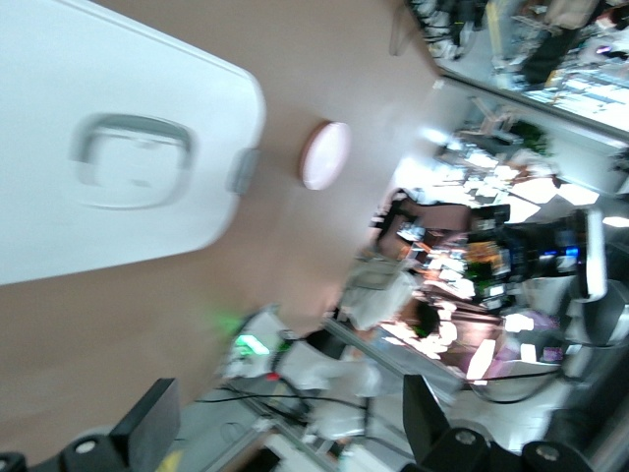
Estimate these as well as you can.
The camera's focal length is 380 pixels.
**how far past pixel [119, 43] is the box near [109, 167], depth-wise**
1.9 inches

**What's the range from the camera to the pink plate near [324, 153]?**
38.7 inches

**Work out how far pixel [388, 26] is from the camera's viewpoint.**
37.6 inches

